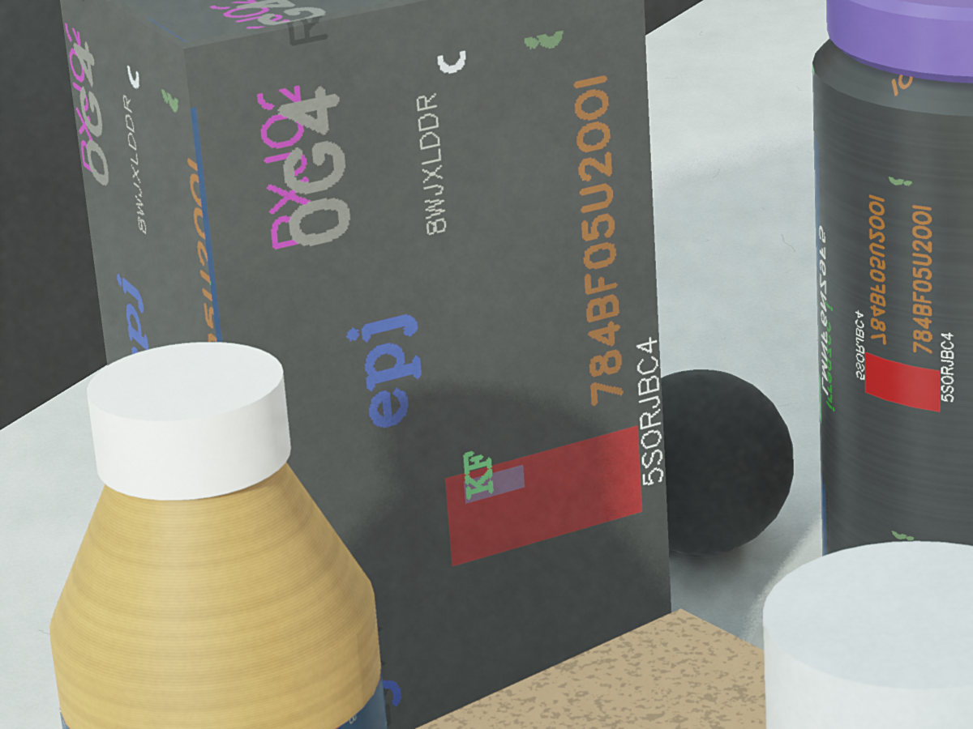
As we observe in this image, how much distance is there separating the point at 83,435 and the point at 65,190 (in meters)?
0.21

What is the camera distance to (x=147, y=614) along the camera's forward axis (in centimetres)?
42.1

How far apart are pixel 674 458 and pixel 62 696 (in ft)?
0.71

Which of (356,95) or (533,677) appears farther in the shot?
(356,95)

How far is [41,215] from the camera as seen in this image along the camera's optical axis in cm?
92.1

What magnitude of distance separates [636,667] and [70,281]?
1.720 ft

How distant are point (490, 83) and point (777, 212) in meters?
0.35

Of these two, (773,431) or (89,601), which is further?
(773,431)

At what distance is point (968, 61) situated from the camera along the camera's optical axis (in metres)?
0.54

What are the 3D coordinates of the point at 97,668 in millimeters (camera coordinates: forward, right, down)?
(424, -59, 46)

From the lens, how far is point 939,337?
556 millimetres

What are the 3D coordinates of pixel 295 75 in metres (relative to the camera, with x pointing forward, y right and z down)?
(0.495, -0.034, -0.051)

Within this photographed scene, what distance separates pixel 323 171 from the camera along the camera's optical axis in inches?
19.81

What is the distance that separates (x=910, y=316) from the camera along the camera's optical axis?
55.8 cm

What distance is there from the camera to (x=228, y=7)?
50.3cm

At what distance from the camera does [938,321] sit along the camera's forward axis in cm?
55.5
